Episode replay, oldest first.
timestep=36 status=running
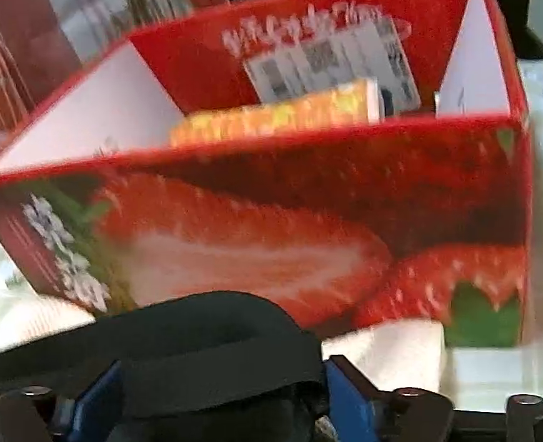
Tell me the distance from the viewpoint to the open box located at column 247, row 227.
23.8 cm.
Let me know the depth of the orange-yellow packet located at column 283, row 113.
About 37.1 cm.
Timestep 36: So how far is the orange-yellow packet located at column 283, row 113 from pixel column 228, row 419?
About 26.7 cm apart.
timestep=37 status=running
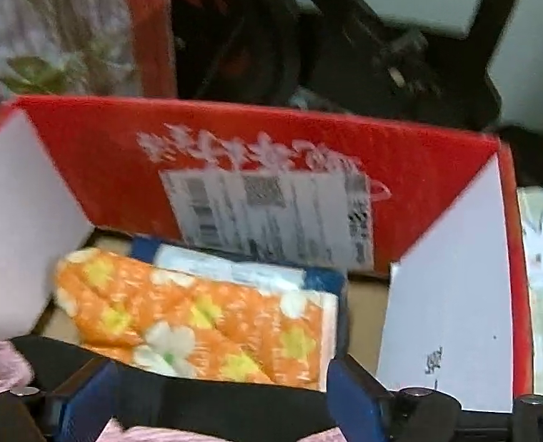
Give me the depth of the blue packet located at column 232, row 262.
The camera is 31.1 cm from the blue packet located at column 232, row 262.
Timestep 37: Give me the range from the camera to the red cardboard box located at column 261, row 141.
30.0 cm or so.
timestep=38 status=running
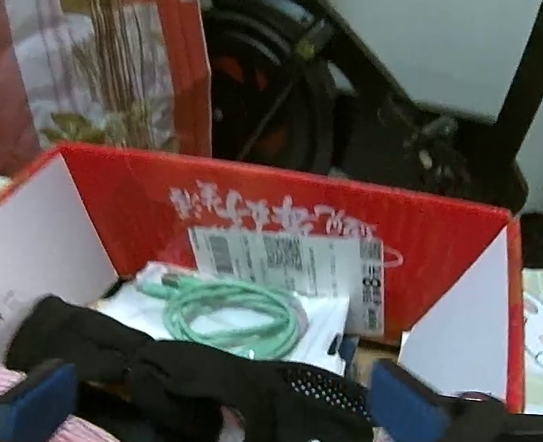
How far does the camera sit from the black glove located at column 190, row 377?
About 22.6 cm from the camera.
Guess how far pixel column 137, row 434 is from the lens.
24.5 cm or so.
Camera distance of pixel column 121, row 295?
32.8 cm or so.
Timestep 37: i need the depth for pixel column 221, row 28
It's about 104.8 cm away.
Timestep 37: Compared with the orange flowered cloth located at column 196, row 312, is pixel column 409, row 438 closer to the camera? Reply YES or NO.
YES
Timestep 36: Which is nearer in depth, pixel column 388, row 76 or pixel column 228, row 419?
Should be pixel column 228, row 419.
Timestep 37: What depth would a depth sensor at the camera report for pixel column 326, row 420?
Looks like 24.2 cm.
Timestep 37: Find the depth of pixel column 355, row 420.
10.3 cm.
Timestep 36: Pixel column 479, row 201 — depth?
It's roughly 19.3 cm from the lens.
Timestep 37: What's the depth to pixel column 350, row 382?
It's about 11.0 cm away.
